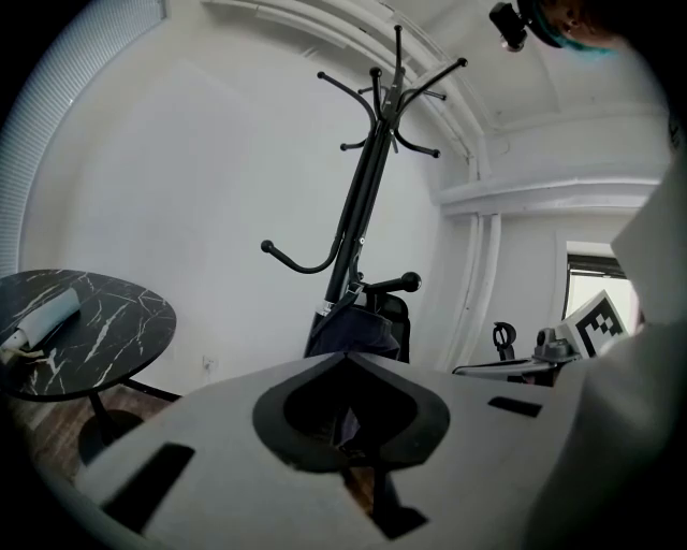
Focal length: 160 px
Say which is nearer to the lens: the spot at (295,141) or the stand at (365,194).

The stand at (365,194)

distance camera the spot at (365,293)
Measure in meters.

Approximately 0.204 m

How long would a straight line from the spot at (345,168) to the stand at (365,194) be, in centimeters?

Approximately 84.2 cm

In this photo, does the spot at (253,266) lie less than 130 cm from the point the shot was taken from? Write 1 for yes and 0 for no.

1

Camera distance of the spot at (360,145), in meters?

Approximately 0.326 m

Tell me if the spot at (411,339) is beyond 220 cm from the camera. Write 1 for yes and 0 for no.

0

